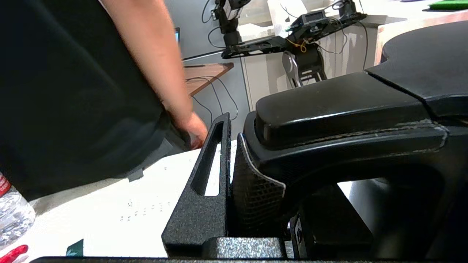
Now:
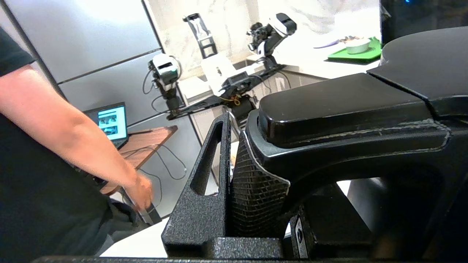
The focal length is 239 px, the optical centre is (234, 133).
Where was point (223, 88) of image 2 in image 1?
[291, 29]
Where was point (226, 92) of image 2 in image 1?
[295, 34]
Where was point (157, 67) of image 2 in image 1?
out of view
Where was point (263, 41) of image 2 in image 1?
out of view
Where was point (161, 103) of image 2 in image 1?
[218, 38]
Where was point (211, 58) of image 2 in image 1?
out of view
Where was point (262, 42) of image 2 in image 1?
out of view
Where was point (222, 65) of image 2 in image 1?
[292, 3]
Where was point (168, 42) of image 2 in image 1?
out of view
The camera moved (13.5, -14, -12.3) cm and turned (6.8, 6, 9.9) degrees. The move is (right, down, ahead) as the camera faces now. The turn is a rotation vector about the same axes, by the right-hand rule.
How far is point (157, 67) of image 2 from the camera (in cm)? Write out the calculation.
In image 1: out of view, so can't triangulate
Depth ≈ 103.9 cm
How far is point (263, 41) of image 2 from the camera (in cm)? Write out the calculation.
In image 1: out of view, so can't triangulate
Depth ≈ 141.4 cm
